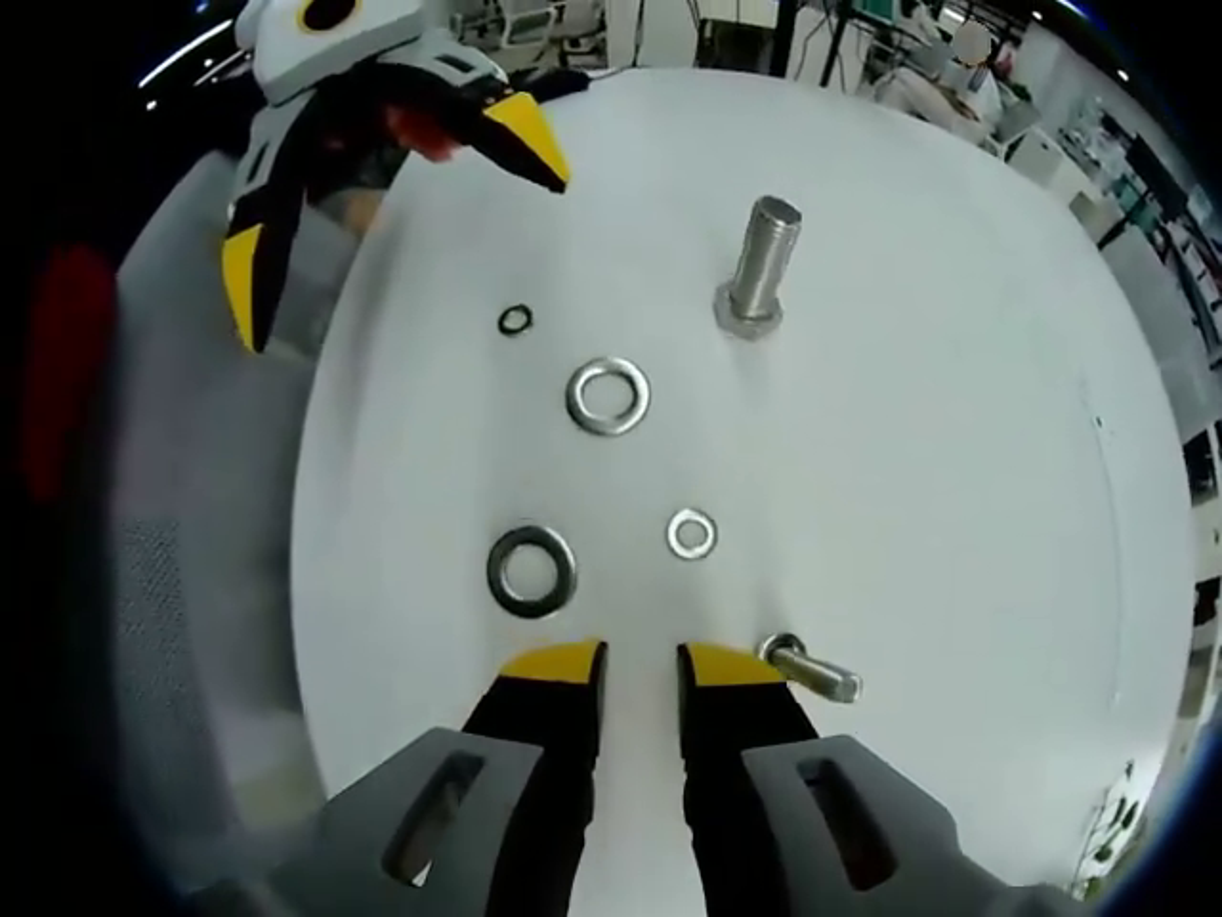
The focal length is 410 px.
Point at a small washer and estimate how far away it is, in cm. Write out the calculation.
Pixel: (697, 553)
Endpoints: (667, 533), (716, 533)
Span in the image = 716 - 667 = 49 px
Real span ~ 1.9 cm
Depth = focal length * real span / span in the image = 410 * 1.9 / 49 = 15.9 cm
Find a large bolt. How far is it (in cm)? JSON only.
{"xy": [745, 306], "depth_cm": 16.2}
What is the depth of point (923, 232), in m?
0.207
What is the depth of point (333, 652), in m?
0.139
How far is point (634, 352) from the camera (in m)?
0.175
